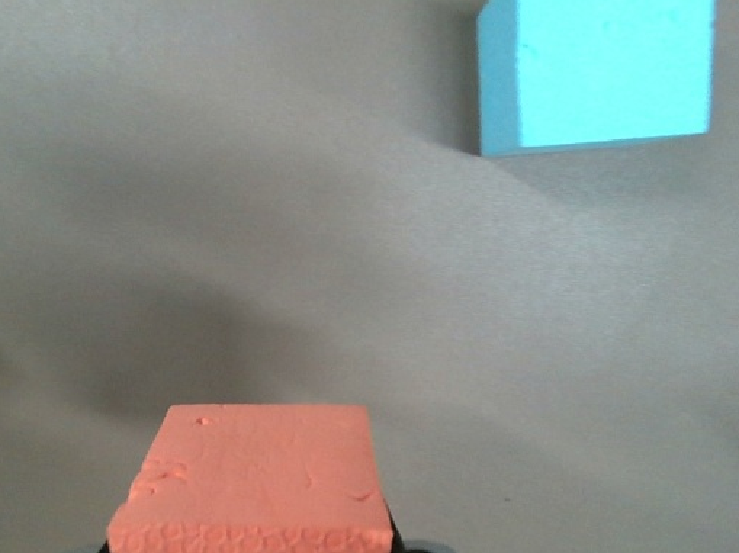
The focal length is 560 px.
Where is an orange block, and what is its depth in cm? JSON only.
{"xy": [253, 533], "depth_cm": 11.5}
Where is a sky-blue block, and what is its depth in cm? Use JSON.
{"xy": [594, 39], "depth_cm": 17.9}
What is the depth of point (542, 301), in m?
0.255
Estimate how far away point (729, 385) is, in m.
0.255
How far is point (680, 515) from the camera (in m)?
0.268
